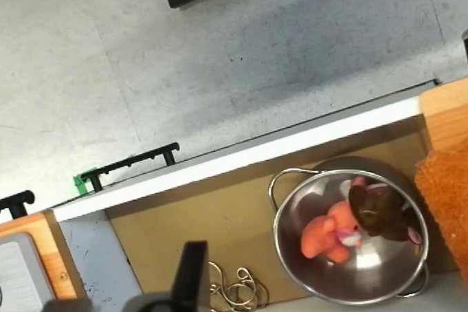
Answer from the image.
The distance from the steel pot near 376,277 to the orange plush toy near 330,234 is 53 mm.
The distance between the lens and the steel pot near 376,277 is 428 mm.
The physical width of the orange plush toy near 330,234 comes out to 52 mm.
